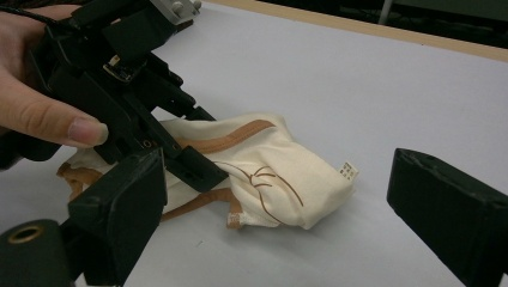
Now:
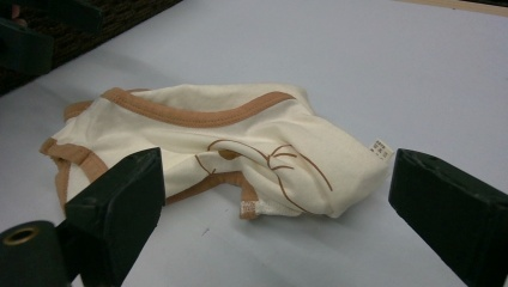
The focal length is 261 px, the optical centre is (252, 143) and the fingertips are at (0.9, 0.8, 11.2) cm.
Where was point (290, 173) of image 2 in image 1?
[269, 190]
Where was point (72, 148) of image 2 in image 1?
[84, 171]
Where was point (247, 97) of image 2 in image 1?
[233, 126]
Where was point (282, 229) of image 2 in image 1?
[263, 239]
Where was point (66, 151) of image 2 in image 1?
[79, 174]
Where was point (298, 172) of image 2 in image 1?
[276, 189]
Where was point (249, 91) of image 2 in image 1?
[235, 121]
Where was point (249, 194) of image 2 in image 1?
[235, 207]
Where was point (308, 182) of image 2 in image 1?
[283, 198]
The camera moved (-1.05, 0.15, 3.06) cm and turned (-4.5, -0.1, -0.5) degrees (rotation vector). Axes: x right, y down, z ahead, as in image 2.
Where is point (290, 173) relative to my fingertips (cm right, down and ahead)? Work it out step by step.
Same point in image 1: (269, 190)
Lens distortion: small
Corrected for the turn = (269, 190) rotated by (4.5, 0.1, 0.5) degrees = (269, 169)
Parallax in x = 269 − 290 = -21 px
Pixels from centre = 269 − 252 = 17 px
Depth = (focal length × move right − pixels from centre × move ahead) ÷ parallax = (261 × (-1.05) − 17 × 3.06) ÷ (-21) = (-274.05 − 52.02) ÷ (-21) = -326.07 ÷ (-21) = 15.5 cm
Right of the camera = (x − centre x) × depth ÷ focal length = (290 − 252) × 15.5 ÷ 261 = 2.3 cm
Down from the camera = (y − centre y) × depth ÷ focal length = (173 − 143) × 15.5 ÷ 261 = 1.8 cm
Offset = (right, down, depth) − fingertips = (2.3, 1.8, 15.5) − (0.9, 0.8, 11.2) = (1.4, 1.0, 4.3) cm
Is that point where the fingertips would close? no
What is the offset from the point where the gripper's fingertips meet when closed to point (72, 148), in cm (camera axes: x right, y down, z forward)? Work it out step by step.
Same point in image 1: (84, 171)
Lens distortion: small
Corrected for the turn = (84, 171) rotated by (4.5, 0.1, 0.5) degrees = (85, 149)
Parallax in x = 85 − 72 = 13 px
Pixels from centre = 85 − 252 = -167 px
Depth = (focal length × move right − pixels from centre × move ahead) ÷ parallax = (261 × (-1.05) − (-167) × 3.06) ÷ 13 = (-274.05 − (-511.02)) ÷ 13 = 236.97 ÷ 13 = 18.2 cm
Right of the camera ≈ -12.7 cm
Down from the camera ≈ 0.3 cm
Offset = (right, down, depth) − fingertips = (-12.7, 0.3, 18.2) − (0.9, 0.8, 11.2) = (-13.6, -0.5, 7.0) cm
Is that point where the fingertips would close? no
